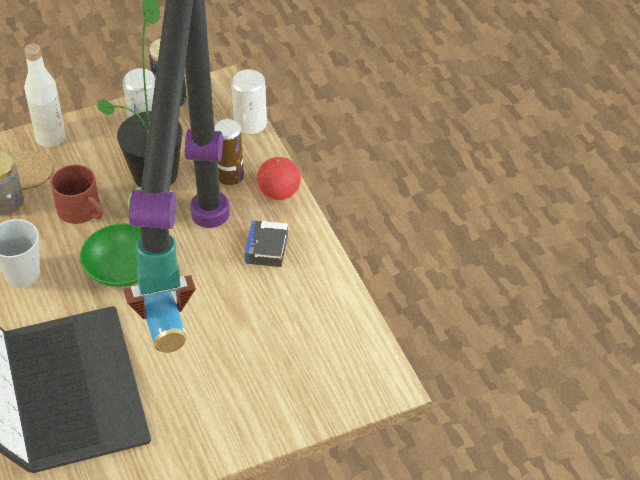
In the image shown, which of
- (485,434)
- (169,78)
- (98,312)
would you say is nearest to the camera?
(169,78)

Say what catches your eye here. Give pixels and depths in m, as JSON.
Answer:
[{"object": "can", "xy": [249, 101], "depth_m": 2.758}, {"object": "coaster", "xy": [32, 168], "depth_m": 2.767}]

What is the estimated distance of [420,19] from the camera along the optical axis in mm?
4483

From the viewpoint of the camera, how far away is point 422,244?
12.655 feet

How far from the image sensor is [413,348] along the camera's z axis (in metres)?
3.624

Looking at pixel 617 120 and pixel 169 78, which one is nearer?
pixel 169 78

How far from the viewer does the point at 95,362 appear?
2.445 m

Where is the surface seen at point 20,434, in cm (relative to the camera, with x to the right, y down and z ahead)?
(-49.4, 32.1, 232.9)

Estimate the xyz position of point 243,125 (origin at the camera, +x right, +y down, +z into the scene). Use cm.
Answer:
(-15.2, -22.8, 281.0)

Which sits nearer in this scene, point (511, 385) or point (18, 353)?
point (18, 353)

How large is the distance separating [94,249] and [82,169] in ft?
0.563

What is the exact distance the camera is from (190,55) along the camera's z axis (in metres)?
2.372

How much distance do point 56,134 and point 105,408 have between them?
0.662 metres

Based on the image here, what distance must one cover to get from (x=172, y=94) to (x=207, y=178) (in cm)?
46.4

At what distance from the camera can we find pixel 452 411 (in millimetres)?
3495

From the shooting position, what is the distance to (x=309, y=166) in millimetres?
4056

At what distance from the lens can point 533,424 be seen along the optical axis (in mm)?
3468

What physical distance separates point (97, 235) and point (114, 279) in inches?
3.59
